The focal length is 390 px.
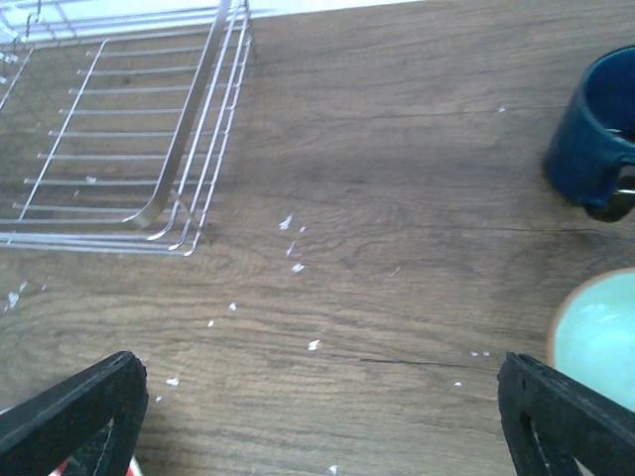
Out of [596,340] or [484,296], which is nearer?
[596,340]

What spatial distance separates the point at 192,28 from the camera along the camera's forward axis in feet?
1.614

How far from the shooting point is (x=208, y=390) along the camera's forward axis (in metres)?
0.302

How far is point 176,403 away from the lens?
0.303 m

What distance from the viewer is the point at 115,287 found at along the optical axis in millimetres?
356

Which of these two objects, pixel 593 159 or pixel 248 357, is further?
pixel 248 357

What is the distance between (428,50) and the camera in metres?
0.408

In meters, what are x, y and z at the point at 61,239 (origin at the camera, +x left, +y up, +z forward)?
(0.255, -0.002, 0.384)

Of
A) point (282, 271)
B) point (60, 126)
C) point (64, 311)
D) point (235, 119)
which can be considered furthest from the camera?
point (60, 126)

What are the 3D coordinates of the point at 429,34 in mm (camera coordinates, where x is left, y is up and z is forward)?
(-123, 222, 417)

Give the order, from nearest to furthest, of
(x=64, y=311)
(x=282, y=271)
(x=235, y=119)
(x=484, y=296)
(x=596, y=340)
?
(x=596, y=340)
(x=484, y=296)
(x=282, y=271)
(x=64, y=311)
(x=235, y=119)

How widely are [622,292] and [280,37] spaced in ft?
1.382

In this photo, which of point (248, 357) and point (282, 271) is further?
point (282, 271)

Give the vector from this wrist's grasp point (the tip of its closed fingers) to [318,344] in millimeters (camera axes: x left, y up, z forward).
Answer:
(-1, -49, 207)

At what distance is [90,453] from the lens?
3.16 inches

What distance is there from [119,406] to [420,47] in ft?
1.430

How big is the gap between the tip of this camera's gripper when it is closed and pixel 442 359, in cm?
21.3

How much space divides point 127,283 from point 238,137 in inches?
7.12

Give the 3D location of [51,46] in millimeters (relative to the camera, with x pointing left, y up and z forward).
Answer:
(368, 267, 533)

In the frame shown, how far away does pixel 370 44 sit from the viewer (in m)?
0.427

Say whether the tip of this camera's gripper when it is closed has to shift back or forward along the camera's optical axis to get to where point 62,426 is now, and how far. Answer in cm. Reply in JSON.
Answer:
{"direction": "back", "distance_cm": 3.0}

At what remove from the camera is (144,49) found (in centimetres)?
49.4

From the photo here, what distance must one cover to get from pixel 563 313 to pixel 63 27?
65.6 centimetres

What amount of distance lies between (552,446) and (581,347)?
0.694 ft

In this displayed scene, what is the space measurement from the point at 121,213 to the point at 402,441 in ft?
1.081

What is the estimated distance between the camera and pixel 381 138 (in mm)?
371

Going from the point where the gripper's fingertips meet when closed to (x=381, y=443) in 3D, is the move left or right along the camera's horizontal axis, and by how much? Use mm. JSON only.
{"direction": "right", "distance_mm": 44}
